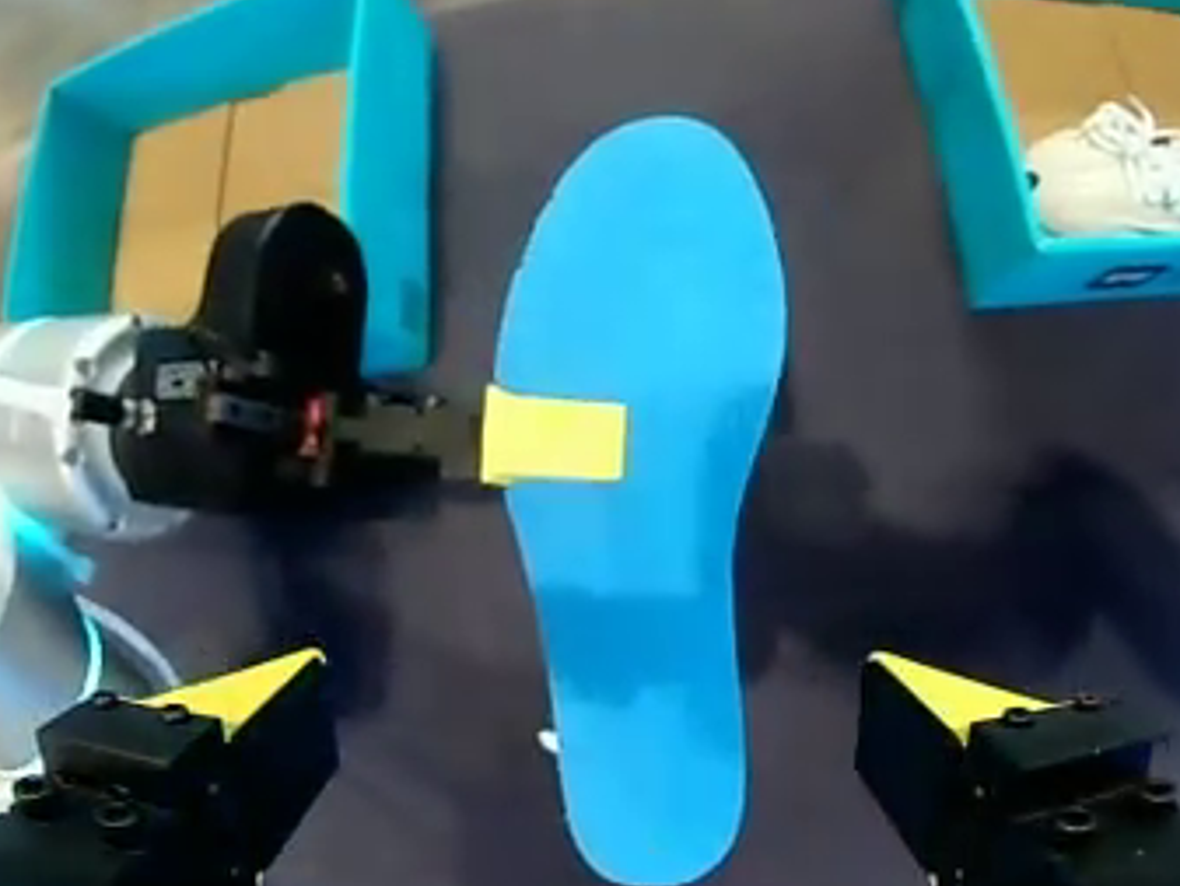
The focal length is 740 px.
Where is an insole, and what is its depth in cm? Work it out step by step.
Location: (639, 344)
Edge pixels: (503, 489), (740, 509)
Apparent span = sqrt((740 - 503)^2 + (509 - 489)^2) = 238 px
Real span ≈ 7.0 cm
Distance from the camera = focal length * real span / apparent span = 740 * 7.0 / 238 = 21.8 cm
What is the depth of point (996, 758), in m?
0.071
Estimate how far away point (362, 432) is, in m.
0.213
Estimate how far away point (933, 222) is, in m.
0.508
